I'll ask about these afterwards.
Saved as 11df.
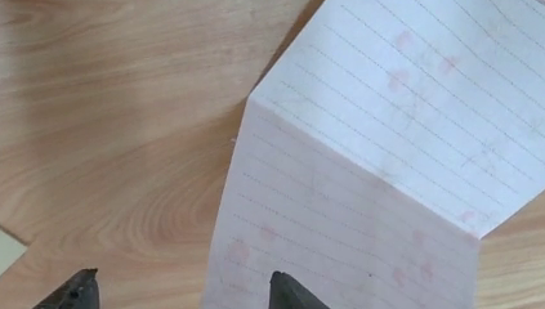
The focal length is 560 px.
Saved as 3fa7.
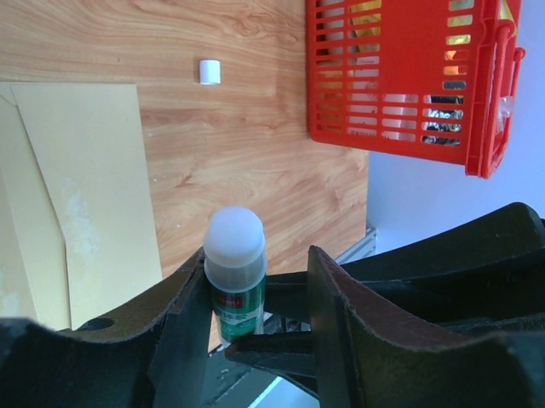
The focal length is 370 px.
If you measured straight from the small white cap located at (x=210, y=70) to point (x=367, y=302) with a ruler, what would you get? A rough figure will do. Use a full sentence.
From the small white cap located at (x=210, y=70) to point (x=367, y=302) it is 0.32 meters.

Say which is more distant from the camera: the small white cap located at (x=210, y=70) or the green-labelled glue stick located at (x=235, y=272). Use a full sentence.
Of the small white cap located at (x=210, y=70) and the green-labelled glue stick located at (x=235, y=272), the more distant from the viewpoint is the small white cap.

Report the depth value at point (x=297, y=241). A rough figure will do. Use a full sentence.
Point (x=297, y=241) has a depth from the camera of 0.57 meters.

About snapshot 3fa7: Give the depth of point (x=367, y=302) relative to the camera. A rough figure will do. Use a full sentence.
The camera sees point (x=367, y=302) at a depth of 0.09 meters.

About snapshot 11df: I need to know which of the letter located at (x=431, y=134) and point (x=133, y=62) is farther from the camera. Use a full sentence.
Looking at the letter located at (x=431, y=134) and point (x=133, y=62), the one further back is the letter located at (x=431, y=134).

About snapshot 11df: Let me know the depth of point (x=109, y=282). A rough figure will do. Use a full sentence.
The range from the camera to point (x=109, y=282) is 0.22 meters.

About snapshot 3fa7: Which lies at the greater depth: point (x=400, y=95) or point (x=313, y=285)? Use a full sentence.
When point (x=400, y=95) and point (x=313, y=285) are compared by camera distance, the farther is point (x=400, y=95).

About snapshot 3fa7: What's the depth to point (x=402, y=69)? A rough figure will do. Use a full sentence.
In camera coordinates, point (x=402, y=69) has a depth of 0.44 meters.

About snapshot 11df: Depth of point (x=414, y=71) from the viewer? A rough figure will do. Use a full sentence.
Point (x=414, y=71) appears at a camera distance of 0.23 meters.

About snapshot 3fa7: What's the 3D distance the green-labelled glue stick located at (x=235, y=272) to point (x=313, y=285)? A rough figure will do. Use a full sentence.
The segment joining the green-labelled glue stick located at (x=235, y=272) and point (x=313, y=285) has a length of 0.03 meters.

